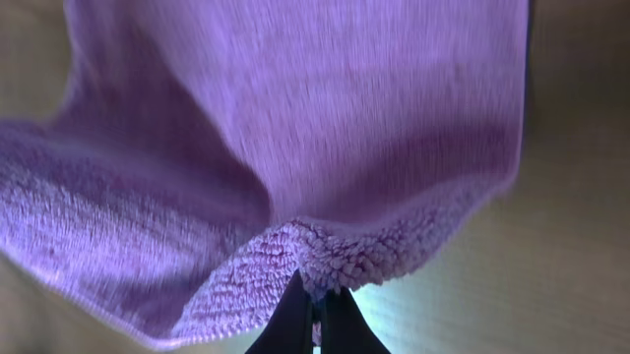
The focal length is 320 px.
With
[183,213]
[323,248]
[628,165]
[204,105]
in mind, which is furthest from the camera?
[204,105]

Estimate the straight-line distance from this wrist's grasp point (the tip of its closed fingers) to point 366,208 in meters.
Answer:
0.082

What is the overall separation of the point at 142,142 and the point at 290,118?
10.8cm

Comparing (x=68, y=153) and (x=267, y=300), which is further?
(x=68, y=153)

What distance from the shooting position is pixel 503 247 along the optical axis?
0.481 feet

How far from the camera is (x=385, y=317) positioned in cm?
17.2

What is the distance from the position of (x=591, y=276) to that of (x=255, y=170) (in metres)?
0.169

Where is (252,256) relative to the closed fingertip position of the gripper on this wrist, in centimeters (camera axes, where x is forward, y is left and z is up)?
(5.0, 2.7, -0.2)

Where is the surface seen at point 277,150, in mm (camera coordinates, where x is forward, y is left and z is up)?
(185, 20, 14)

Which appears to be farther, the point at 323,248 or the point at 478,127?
the point at 478,127

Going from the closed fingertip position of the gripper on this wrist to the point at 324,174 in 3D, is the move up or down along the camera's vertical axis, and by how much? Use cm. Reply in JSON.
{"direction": "up", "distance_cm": 3.5}

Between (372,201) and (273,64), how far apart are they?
0.305 feet

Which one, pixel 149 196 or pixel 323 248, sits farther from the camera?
pixel 149 196

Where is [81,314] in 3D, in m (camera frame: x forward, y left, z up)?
(0.283, 0.207, -0.124)

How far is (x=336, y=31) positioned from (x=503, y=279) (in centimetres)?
14.5

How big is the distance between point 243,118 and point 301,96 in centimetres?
3.9

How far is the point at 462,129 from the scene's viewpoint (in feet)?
0.490

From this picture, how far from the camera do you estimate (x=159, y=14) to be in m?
0.198

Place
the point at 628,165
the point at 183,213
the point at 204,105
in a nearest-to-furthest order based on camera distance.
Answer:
1. the point at 628,165
2. the point at 183,213
3. the point at 204,105

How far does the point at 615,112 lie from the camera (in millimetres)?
126

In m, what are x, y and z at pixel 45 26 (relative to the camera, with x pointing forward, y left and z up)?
(0.263, 0.221, 0.124)

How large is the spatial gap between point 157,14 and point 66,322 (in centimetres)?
28.8

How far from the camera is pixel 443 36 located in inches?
5.67

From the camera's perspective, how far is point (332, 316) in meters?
0.065

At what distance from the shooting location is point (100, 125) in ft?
0.723

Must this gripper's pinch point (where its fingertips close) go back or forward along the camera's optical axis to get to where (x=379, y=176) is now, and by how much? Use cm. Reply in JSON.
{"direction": "forward", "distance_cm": 7.2}

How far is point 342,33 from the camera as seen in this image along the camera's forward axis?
6.34 inches
